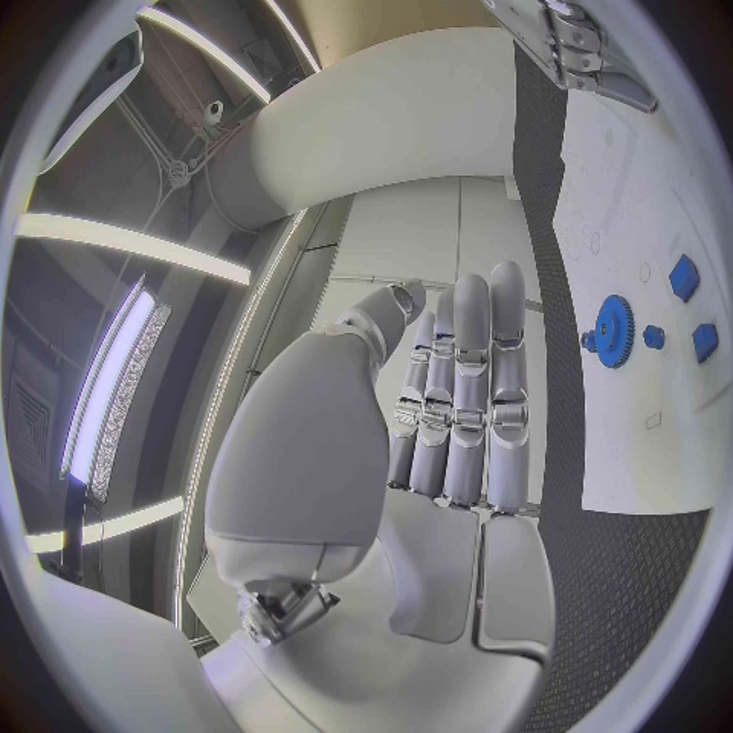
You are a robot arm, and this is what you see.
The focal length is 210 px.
Give the depth of the spot at x=542, y=332 relative to the camera. -> 0.90 m
Looking at this photo, what's the depth of the spot at x=211, y=381? -> 1.37 m
Of the spot at x=419, y=167 and the spot at x=184, y=382, which lies nearer to the camera? -> the spot at x=419, y=167
Estimate how far the spot at x=358, y=290 lies from the spot at x=193, y=489 in the physical scene. -> 1.77 m
Between the spot at x=211, y=381 and the spot at x=419, y=167, how far is it? -> 1.99 m
camera to the spot at x=474, y=196 distance pls -> 1.27 m
